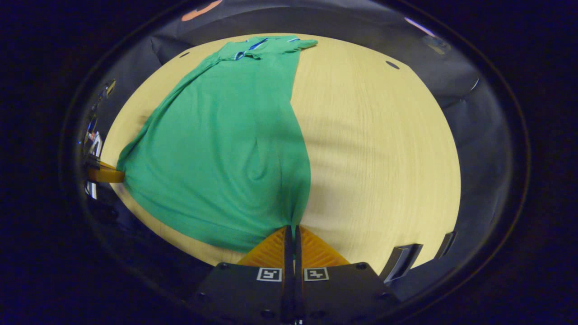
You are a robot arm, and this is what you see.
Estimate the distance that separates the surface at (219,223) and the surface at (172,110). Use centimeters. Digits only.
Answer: 21.6
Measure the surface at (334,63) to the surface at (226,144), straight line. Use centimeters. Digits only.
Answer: 28.3
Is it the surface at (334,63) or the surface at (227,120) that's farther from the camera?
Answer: surface at (334,63)
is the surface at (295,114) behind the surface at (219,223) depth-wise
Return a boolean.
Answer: true
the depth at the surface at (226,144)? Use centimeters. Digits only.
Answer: 15.1
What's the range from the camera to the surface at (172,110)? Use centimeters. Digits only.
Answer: 16.5
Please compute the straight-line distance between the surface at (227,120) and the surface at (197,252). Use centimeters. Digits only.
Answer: 19.3
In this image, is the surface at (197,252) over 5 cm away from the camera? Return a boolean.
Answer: true
